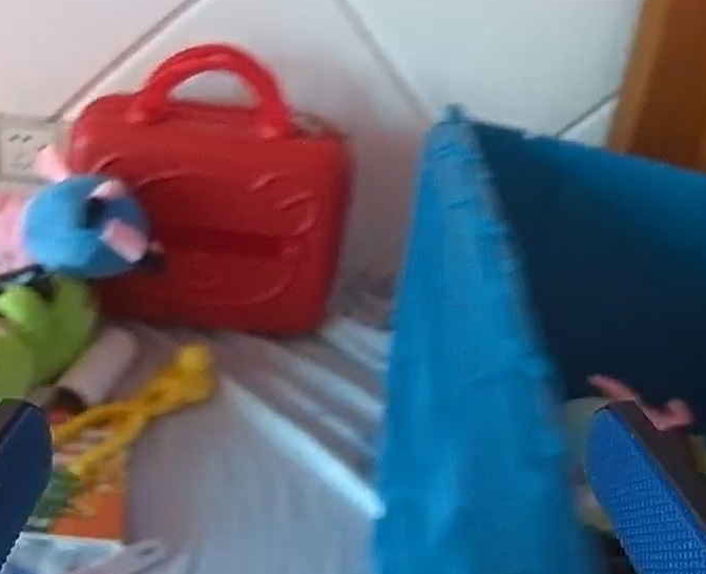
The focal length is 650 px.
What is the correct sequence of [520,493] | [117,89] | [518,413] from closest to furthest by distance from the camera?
[520,493] → [518,413] → [117,89]

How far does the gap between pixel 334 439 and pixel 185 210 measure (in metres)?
0.258

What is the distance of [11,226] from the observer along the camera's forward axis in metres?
0.541

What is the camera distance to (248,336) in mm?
691

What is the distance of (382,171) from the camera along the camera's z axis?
31.56 inches

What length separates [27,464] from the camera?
99mm

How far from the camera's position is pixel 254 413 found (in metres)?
0.596

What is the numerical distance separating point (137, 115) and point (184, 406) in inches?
11.08

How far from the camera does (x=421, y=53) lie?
727 millimetres

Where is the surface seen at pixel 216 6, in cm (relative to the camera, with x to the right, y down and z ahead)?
(-15.0, -30.9, 66.1)

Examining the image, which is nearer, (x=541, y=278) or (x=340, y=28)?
(x=541, y=278)

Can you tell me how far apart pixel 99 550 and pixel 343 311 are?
39.6cm

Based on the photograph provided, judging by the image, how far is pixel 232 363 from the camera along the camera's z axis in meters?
0.651

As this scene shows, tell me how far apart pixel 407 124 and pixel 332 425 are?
1.241 feet

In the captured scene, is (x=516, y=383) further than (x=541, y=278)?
No

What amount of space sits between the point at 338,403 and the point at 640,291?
31.9 centimetres

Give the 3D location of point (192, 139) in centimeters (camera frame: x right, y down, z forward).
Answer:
(-15.1, -13.8, 58.6)

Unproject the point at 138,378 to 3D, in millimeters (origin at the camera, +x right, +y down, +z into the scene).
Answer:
(-204, 91, 595)

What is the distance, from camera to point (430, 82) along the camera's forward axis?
2.452ft

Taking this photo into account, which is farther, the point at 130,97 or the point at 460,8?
the point at 460,8

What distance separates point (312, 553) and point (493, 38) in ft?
1.964

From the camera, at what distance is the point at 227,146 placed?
592mm

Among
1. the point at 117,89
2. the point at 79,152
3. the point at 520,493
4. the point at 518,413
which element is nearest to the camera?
the point at 520,493
